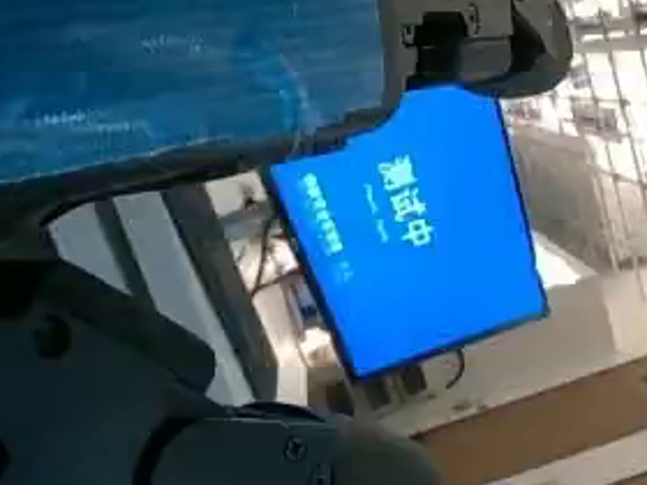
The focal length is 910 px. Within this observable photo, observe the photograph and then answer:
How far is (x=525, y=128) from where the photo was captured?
18.898ft

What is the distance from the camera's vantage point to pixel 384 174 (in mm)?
1346

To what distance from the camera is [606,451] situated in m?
3.916

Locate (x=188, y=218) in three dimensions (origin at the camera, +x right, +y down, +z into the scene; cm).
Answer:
(-15.8, -2.8, 110.0)

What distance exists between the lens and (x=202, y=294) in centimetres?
107.9

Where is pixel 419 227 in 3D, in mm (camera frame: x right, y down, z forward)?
(147, -22, 1381)

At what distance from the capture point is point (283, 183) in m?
1.349

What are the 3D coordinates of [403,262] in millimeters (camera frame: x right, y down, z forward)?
(125, 31, 1404)

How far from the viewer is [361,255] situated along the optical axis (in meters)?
1.398

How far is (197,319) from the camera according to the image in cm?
106.7

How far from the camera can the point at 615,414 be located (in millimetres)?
4192

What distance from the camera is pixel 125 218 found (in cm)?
105.1
